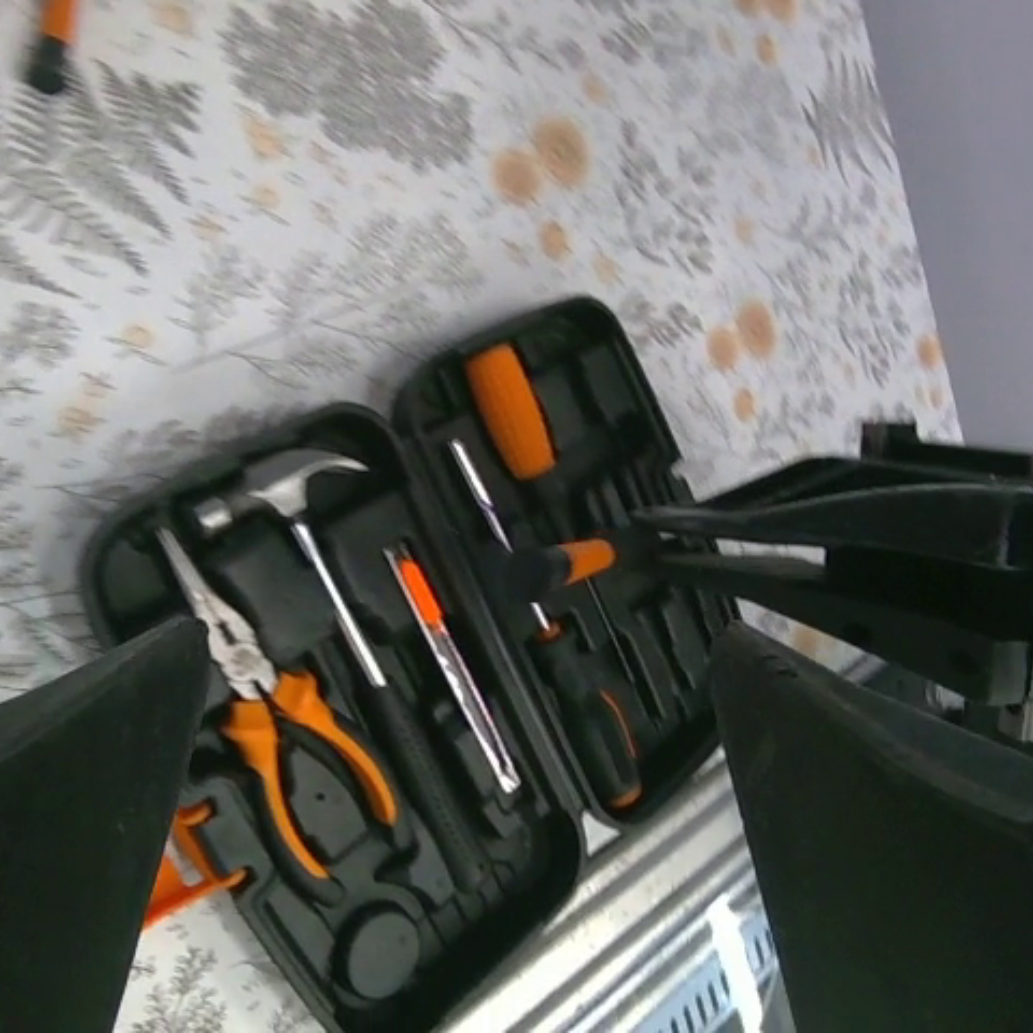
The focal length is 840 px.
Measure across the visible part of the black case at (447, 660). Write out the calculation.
Actual size: about 25.1 cm
Edge pixels: (323, 409), (565, 897)
Size in the image = sqrt((565 - 323)^2 + (897 - 409)^2) = 545 px
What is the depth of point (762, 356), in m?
0.559
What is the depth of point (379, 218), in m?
0.398
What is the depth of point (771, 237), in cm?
57.4
